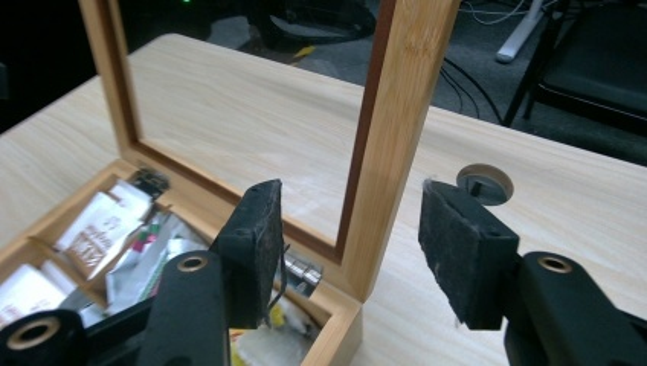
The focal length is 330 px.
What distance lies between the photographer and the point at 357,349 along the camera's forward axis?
23.3 cm

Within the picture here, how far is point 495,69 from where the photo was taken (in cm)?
141.4

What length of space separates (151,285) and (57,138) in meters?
0.345

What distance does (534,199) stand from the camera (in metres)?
0.295

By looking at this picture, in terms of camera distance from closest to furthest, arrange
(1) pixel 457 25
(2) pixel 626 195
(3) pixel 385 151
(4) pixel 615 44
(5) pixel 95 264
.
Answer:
(3) pixel 385 151 < (5) pixel 95 264 < (2) pixel 626 195 < (4) pixel 615 44 < (1) pixel 457 25

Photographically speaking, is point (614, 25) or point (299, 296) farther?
point (614, 25)

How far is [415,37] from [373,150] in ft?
0.151

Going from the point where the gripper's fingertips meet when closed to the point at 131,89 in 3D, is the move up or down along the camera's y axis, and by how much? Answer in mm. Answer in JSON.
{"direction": "up", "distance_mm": 74}

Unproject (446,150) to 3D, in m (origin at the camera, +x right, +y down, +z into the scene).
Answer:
(0.127, -0.033, 0.340)

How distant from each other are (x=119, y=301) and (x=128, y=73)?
0.498ft

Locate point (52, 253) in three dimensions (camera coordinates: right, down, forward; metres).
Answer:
(-0.188, 0.050, 0.229)

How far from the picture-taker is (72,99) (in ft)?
1.524

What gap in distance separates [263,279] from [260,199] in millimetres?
23

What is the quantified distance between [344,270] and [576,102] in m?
0.783

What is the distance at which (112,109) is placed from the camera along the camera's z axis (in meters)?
0.245

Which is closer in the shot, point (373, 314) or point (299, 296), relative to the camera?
point (299, 296)

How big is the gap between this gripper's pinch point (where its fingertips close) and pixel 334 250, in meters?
0.073

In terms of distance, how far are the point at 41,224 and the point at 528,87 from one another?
93.4cm

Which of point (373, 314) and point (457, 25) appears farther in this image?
point (457, 25)

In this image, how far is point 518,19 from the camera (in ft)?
5.393

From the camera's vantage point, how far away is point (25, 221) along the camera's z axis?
1.097 ft

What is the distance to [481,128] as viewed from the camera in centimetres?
35.5

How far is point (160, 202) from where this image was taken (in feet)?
0.777

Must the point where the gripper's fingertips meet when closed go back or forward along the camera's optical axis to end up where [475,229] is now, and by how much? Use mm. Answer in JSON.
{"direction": "back", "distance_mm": 44}

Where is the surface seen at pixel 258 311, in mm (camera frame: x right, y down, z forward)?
(-14, 29, 74)

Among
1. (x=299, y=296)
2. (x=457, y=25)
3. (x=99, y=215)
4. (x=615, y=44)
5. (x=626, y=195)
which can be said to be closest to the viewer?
(x=299, y=296)

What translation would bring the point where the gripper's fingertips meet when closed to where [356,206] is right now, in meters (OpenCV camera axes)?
(0.007, 0.005, 0.043)
